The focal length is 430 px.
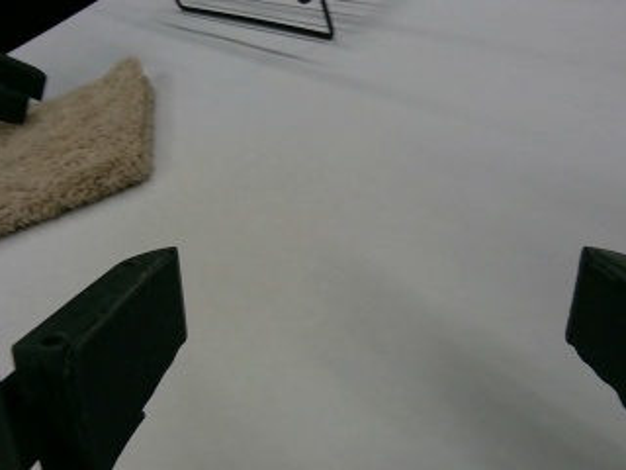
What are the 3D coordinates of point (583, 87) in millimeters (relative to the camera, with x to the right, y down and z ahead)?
(136, -74, 204)

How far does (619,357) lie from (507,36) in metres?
0.230

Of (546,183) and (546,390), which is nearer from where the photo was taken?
(546,390)

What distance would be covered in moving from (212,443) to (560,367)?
0.121m

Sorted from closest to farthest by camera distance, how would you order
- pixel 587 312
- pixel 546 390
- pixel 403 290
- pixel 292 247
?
pixel 587 312, pixel 546 390, pixel 403 290, pixel 292 247

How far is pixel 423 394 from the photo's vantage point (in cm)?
14.1

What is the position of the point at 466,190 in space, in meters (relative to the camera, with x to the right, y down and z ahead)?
(0.069, -0.020, 0.187)

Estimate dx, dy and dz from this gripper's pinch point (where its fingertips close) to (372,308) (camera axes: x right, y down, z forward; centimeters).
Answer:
(0.9, 2.2, 5.4)

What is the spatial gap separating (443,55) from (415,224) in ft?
0.423

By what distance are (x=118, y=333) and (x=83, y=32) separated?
0.486m

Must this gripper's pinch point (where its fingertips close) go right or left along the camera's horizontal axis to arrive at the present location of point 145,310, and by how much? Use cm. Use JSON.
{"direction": "left", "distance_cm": 4.6}

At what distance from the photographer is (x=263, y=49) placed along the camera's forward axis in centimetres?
32.0

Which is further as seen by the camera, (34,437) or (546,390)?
(546,390)

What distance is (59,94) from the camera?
0.369 metres

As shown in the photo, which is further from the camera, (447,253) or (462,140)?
(462,140)

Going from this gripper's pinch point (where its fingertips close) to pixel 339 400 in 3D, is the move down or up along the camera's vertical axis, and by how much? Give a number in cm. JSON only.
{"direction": "down", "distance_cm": 5.1}

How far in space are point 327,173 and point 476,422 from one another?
134 millimetres

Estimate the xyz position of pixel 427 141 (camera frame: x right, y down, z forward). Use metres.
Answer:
(0.058, -0.047, 0.213)

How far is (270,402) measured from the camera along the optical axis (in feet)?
0.508

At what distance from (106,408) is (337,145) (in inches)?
7.23

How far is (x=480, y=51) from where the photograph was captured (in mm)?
245

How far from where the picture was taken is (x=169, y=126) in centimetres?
29.1

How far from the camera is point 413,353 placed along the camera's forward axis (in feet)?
0.493

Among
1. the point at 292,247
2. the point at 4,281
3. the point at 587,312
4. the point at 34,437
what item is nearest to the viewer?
the point at 34,437

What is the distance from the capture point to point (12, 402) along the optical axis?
0.206ft

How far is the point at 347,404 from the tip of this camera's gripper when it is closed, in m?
0.062

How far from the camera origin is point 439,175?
0.197 meters
